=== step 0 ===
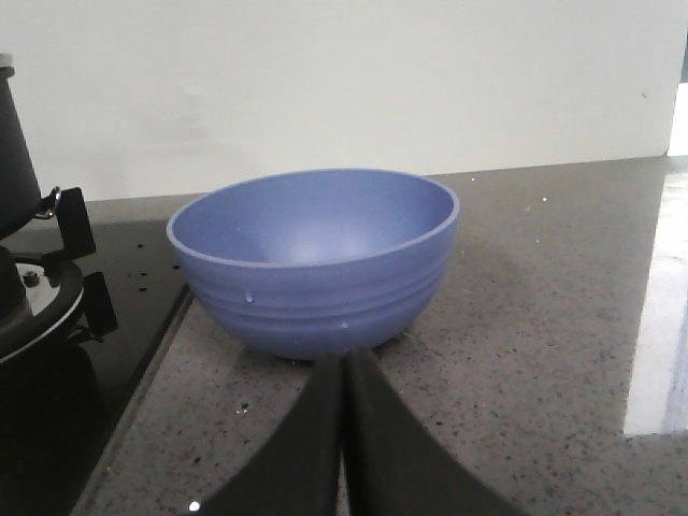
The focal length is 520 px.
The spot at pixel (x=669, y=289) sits 32.0 cm from the camera.
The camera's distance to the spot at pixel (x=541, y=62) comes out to 57.4 cm.
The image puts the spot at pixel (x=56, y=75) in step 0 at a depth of 52.8 cm.
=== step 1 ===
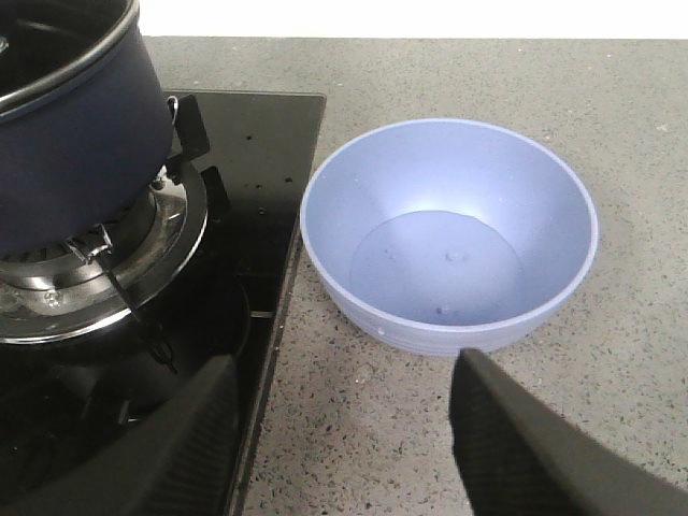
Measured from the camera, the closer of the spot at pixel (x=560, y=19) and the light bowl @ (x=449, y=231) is the light bowl @ (x=449, y=231).
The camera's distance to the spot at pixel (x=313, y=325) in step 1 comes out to 31.4 cm.
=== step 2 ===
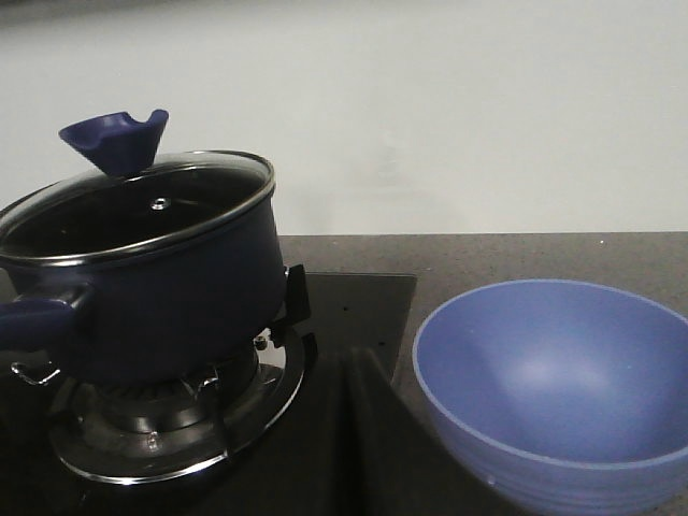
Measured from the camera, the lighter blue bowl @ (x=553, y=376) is 33.4 cm away.
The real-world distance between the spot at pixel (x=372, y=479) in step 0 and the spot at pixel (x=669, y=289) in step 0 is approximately 31.6 cm.
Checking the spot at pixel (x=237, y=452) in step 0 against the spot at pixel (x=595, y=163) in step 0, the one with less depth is the spot at pixel (x=237, y=452) in step 0.
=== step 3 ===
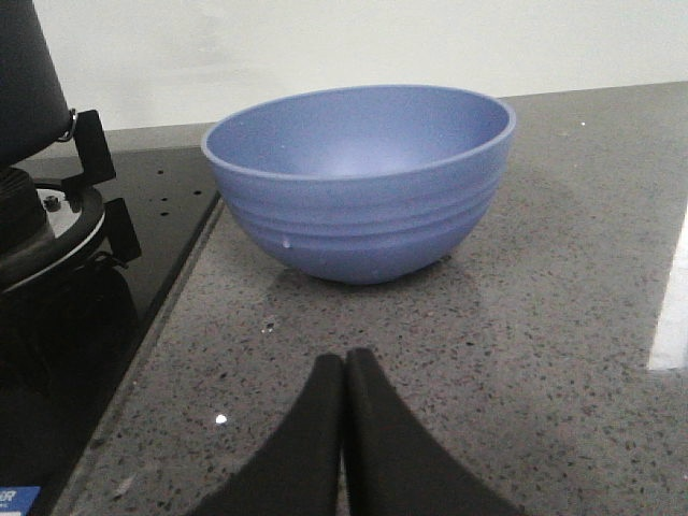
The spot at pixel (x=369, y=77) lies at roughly 55.9 cm from the camera.
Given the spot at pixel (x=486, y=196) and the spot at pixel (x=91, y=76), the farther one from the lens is the spot at pixel (x=91, y=76).
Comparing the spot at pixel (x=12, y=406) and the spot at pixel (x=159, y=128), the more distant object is the spot at pixel (x=159, y=128).
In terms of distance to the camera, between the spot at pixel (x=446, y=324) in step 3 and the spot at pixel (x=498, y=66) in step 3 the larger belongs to the spot at pixel (x=498, y=66) in step 3.
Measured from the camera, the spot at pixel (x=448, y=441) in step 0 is 21.6 cm away.
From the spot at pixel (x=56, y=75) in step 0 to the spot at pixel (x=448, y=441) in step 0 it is 51.9 cm.
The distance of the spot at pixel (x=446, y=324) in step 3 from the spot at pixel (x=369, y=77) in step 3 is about 39.2 cm.
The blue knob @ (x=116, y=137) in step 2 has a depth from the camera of 30.1 cm.
